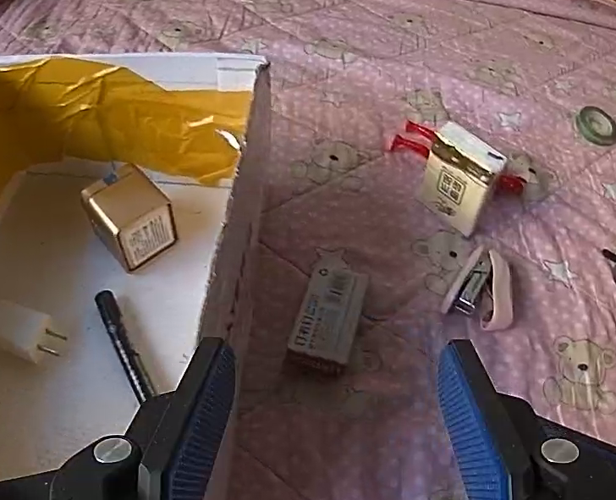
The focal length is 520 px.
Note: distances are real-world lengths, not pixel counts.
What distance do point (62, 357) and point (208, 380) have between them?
0.820 ft

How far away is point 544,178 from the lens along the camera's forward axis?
0.432 metres

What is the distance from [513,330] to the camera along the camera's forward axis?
13.26 inches

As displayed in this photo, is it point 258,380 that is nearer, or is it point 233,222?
point 233,222

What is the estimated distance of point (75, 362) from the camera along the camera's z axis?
307 millimetres

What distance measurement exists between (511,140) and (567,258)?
0.464ft

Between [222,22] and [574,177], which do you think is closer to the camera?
[574,177]

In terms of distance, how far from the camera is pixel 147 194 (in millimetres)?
338

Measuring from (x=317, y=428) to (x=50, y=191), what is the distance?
0.926 feet

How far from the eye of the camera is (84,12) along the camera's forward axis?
22.03 inches

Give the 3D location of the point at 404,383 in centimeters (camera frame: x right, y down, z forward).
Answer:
(5.9, 8.4, 31.2)

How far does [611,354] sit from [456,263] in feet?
0.447

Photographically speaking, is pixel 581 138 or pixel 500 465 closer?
pixel 500 465

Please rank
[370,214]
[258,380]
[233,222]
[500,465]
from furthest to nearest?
[370,214], [258,380], [233,222], [500,465]

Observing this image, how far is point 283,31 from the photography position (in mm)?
552

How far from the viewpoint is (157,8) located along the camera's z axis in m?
0.564

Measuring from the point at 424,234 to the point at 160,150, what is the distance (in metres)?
0.212

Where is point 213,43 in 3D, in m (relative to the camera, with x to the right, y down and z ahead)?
(-0.105, -0.224, 0.531)

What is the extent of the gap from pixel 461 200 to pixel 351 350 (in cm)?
13.7

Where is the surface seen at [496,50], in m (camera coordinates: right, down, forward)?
(0.227, -0.240, 0.567)

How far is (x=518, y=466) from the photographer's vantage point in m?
0.074

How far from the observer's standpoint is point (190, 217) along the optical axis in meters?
0.384

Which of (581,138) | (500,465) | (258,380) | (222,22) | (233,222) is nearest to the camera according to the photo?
(500,465)
